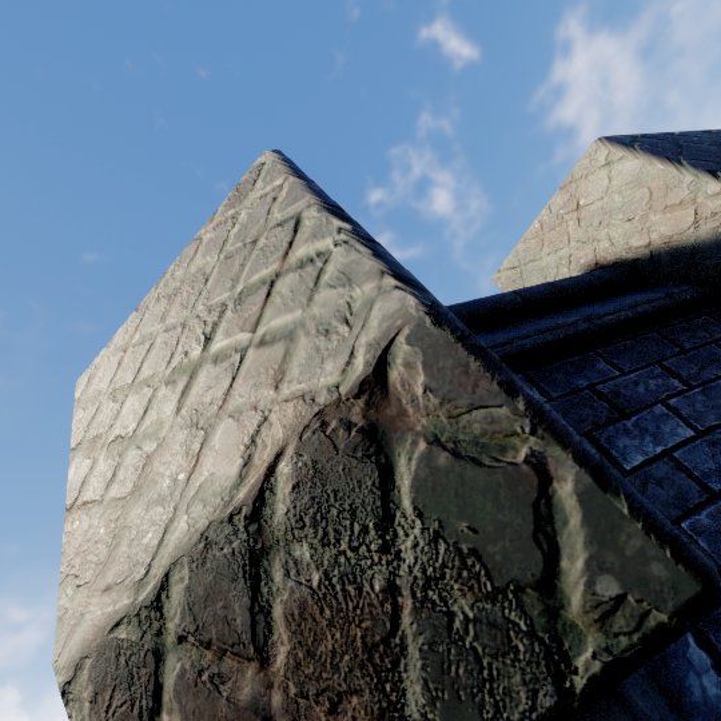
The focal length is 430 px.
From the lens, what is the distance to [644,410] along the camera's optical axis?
4.64 ft

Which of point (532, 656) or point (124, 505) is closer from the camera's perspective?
point (532, 656)

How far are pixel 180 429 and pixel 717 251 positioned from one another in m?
2.36

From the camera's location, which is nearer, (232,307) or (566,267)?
(232,307)

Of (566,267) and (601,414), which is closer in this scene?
(601,414)

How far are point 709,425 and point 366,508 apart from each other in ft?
4.13

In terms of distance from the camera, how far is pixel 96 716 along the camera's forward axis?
1.09 metres

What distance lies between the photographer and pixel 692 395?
4.84 feet

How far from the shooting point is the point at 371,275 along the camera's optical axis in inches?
38.0

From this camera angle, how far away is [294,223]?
1276 millimetres

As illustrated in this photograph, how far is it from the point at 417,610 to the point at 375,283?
0.65 meters

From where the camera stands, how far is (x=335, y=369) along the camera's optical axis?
0.93 metres

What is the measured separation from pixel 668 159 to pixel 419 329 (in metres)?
2.03

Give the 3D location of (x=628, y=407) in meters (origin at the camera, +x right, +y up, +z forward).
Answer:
(0.91, -0.16, 1.42)

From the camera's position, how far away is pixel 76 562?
4.31 feet

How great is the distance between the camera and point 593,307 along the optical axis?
1861 mm

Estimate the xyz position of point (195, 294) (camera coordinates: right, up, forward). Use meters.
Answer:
(-0.57, 0.24, 1.52)

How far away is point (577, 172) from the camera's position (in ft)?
7.97

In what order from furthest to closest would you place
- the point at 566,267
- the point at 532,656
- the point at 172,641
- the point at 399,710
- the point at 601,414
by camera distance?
the point at 566,267, the point at 601,414, the point at 172,641, the point at 399,710, the point at 532,656

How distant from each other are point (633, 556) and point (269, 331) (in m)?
0.91

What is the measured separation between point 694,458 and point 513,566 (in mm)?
931

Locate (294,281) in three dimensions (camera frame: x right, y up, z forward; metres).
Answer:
(-0.18, 0.22, 1.16)

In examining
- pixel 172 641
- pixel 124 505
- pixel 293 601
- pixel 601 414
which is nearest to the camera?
pixel 293 601
